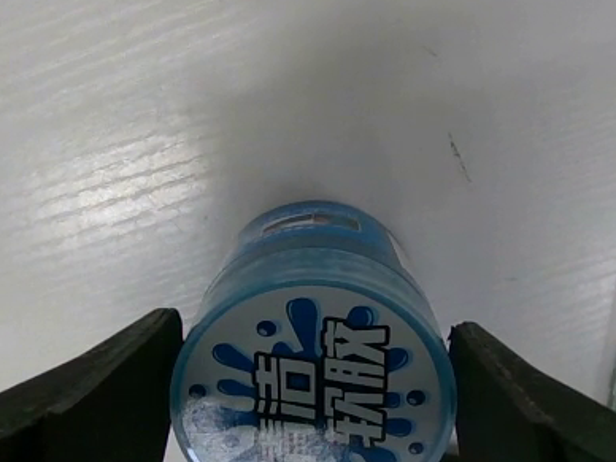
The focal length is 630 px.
Comparing the point at (170,286) and the point at (108,413), the smaller distance from the camera belongs to the point at (108,413).
The point at (369,77) appears at a camera distance of 18.7 cm.
Along the camera's viewing axis, the point at (345,177) is 19.4 cm out.
The point at (446,148) sits 19.1 cm from the camera.
The z-distance from the camera to the point at (346,162) is 19.3 cm.
In camera coordinates, the point at (77,69) has a depth of 18.7 cm.
